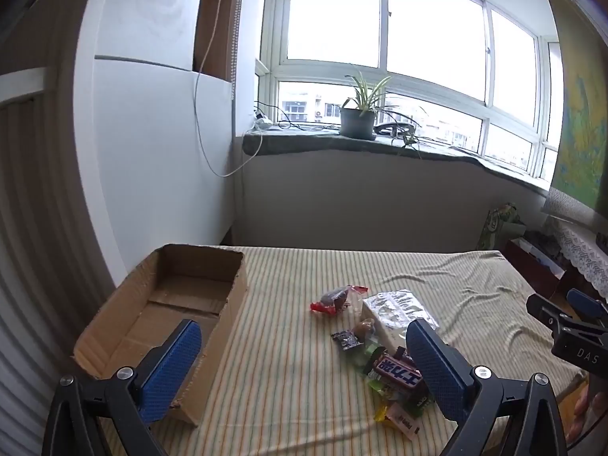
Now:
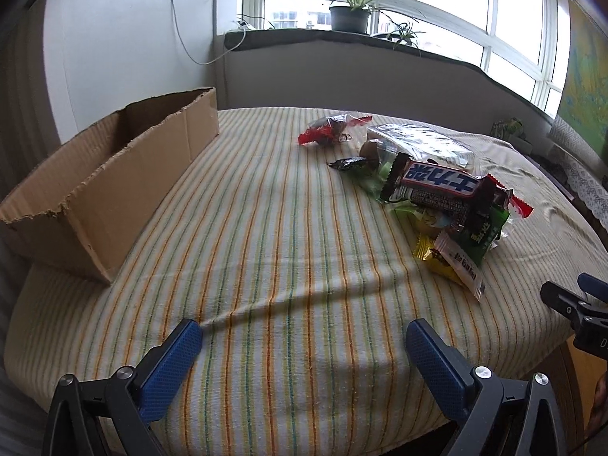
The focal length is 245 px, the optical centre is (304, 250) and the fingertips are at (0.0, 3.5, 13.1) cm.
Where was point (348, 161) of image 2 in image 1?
[346, 340]
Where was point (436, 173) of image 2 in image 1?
[396, 369]
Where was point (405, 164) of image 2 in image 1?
[380, 356]
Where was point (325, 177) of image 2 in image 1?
[329, 353]
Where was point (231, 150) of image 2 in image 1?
[260, 314]
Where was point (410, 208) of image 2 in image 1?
[378, 388]
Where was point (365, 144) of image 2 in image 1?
[359, 323]
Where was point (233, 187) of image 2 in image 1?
[267, 362]
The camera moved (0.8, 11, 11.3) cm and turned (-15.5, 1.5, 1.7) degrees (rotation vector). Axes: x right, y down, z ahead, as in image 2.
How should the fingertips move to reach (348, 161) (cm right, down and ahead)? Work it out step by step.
Same point in image 1: (346, 340)
Lens distortion: too large to triangulate
Estimated depth ≈ 20.3 cm
Right of the camera ≈ 3.9 cm
Down from the camera ≈ -7.8 cm
Offset = (right, down, depth) − fingertips = (3.9, -7.8, 20.3) − (0.0, 3.5, 13.1) = (3.9, -11.3, 7.2) cm
Between the fingers? no
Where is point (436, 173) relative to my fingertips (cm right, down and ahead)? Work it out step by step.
Same point in image 1: (396, 369)
Lens distortion: too large to triangulate
Estimated depth ≈ 14.1 cm
Right of the camera ≈ 8.8 cm
Down from the camera ≈ -5.1 cm
Offset = (right, down, depth) − fingertips = (8.8, -5.1, 14.1) − (0.0, 3.5, 13.1) = (8.8, -8.6, 1.0) cm
Between the fingers? no
